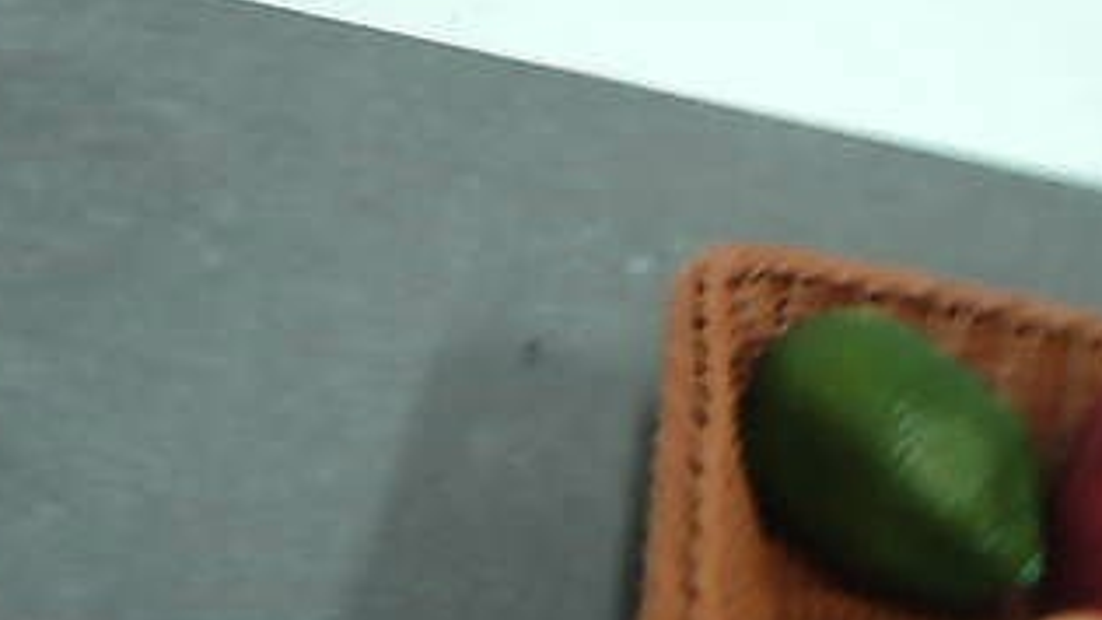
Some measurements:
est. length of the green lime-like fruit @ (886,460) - 3.2 inches
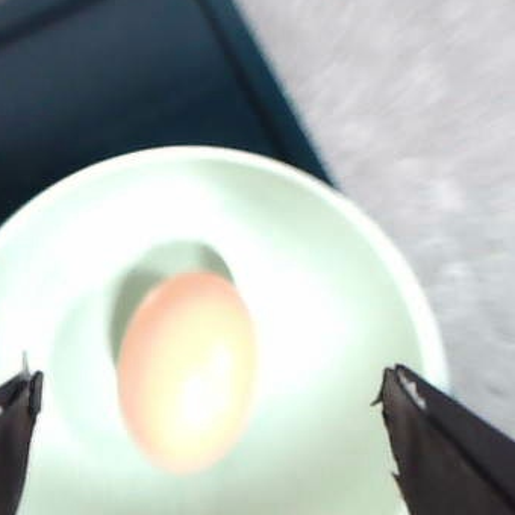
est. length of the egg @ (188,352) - 2.5 inches
